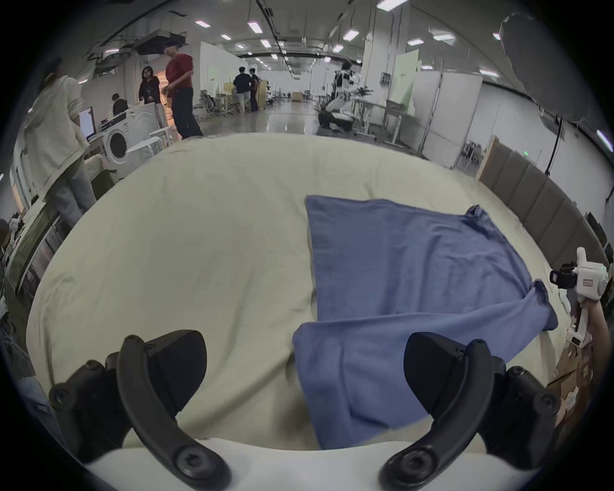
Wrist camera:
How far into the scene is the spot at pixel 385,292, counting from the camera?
about 20.9 centimeters
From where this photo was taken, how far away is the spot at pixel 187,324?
about 15.7 centimeters
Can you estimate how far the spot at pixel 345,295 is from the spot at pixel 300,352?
about 8.4 centimeters
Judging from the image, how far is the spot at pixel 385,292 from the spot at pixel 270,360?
about 15.4 centimeters
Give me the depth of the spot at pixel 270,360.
about 14.6 centimeters
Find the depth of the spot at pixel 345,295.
about 20.3 centimeters
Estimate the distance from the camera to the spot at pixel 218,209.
about 30.0 centimeters
